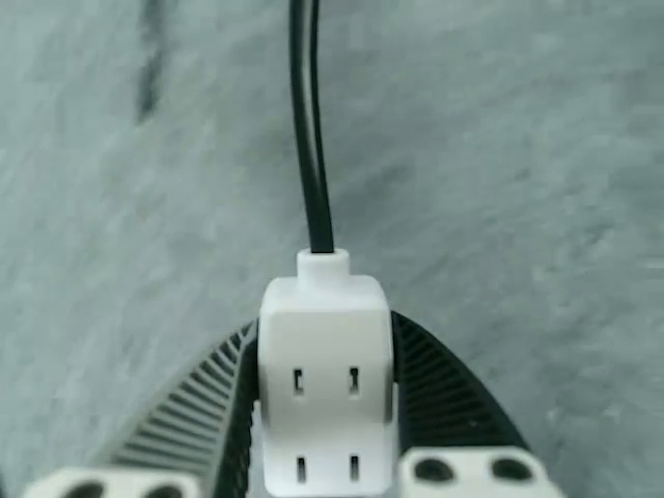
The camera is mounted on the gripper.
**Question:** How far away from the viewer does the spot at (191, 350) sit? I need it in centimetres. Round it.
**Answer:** Approximately 23cm.

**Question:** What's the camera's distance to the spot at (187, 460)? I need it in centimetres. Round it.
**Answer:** About 8cm.

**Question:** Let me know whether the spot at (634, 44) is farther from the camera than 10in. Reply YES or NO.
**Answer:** NO

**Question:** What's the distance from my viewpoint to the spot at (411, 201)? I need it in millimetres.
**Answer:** Depth: 204mm.

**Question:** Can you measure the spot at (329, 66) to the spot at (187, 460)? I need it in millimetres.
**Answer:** Estimated: 175mm.

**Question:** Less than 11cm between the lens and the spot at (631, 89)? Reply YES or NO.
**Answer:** NO

